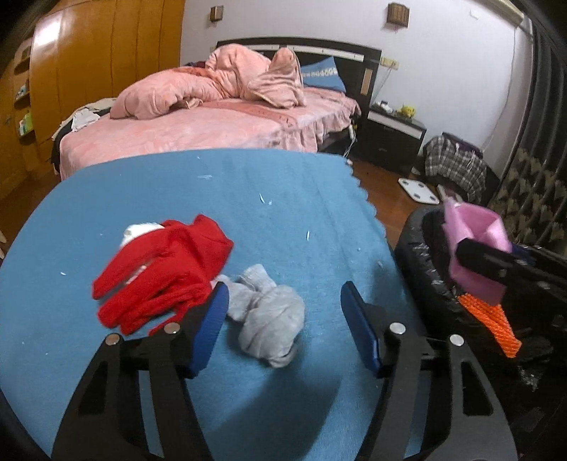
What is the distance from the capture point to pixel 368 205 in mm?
290

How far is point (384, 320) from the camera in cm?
8.0

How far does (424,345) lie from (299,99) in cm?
115.0

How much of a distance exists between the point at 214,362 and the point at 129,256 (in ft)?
0.304

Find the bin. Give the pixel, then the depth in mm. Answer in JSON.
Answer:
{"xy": [422, 270], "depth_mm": 168}

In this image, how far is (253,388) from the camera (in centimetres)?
11.2

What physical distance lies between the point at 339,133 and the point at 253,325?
4.874ft

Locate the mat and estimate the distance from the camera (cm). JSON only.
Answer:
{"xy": [248, 184], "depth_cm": 27.6}

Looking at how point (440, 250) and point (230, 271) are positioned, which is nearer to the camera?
point (230, 271)

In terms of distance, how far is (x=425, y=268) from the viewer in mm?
167

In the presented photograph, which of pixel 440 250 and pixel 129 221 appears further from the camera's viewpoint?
pixel 440 250

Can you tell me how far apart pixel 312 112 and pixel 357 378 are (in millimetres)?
1147

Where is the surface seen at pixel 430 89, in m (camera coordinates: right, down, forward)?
(1.313, -1.295, 1.305)

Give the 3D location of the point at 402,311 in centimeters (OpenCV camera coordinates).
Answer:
(10.1, 6.7, 16.0)

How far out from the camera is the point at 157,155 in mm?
333

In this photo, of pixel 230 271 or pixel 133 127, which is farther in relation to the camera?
pixel 133 127

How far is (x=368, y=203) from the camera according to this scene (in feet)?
0.966

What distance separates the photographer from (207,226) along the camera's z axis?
17.0cm

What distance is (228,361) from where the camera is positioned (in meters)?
0.123
